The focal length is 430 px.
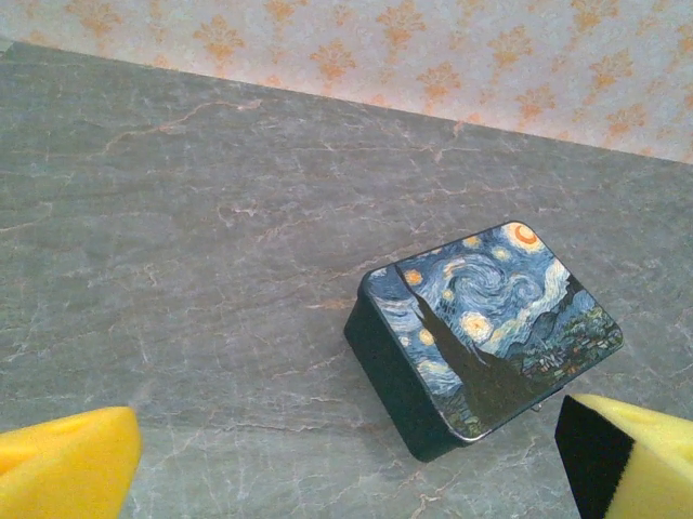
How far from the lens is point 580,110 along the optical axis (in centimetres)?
59.7

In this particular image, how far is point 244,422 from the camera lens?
29.9cm

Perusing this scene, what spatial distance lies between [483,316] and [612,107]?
1.568 ft

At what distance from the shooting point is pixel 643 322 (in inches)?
17.03

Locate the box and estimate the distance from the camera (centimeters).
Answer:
(487, 330), 29.6 centimeters

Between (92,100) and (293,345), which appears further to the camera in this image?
(92,100)

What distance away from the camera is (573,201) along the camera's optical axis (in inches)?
20.80

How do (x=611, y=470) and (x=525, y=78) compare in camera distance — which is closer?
(x=611, y=470)

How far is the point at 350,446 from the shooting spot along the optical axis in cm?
30.4

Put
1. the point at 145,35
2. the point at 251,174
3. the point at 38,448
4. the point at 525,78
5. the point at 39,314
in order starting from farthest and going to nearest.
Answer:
the point at 525,78 → the point at 145,35 → the point at 251,174 → the point at 39,314 → the point at 38,448

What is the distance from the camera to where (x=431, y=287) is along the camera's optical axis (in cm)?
30.8

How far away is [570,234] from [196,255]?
41.1 cm

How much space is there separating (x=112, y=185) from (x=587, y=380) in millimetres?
471

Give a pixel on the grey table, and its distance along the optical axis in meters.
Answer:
(194, 216), 0.396 meters

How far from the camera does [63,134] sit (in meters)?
0.424

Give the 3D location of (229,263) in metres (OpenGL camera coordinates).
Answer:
(-0.098, -0.002, -0.374)

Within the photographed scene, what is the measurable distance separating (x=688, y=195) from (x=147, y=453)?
725mm

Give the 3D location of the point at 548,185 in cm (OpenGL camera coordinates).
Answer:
(26.3, 9.6, -53.8)

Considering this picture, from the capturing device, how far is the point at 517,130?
0.606 metres
